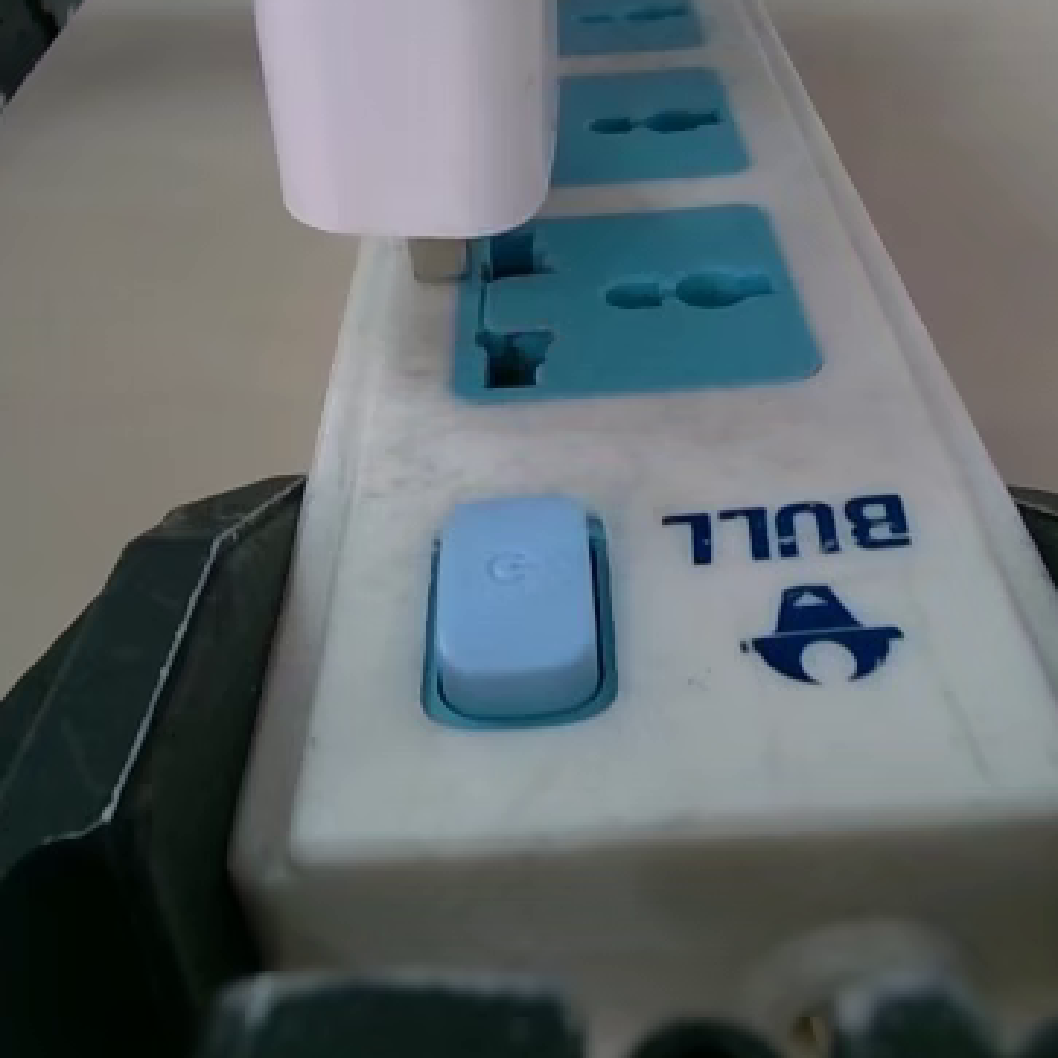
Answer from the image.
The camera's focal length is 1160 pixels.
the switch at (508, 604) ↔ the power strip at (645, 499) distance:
0.016 m
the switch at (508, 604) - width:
0.011 m
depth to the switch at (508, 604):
0.075 m
